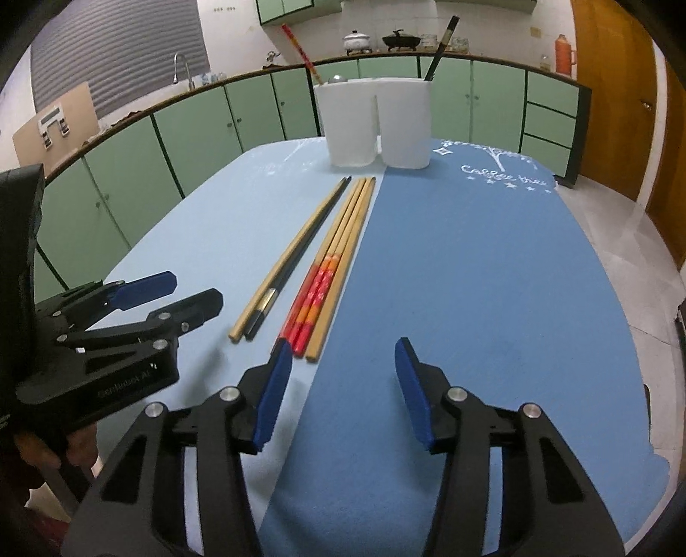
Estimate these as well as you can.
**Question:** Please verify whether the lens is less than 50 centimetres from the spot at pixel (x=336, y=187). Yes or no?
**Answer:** yes

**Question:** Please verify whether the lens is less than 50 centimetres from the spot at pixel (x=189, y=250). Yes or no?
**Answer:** yes

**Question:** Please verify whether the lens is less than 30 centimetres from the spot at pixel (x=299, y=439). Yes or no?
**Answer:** yes

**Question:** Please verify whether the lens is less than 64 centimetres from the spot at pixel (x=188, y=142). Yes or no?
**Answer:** no

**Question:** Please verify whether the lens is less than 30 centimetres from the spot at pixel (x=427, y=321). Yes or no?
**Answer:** yes

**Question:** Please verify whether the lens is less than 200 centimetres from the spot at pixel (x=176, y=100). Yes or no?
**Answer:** yes

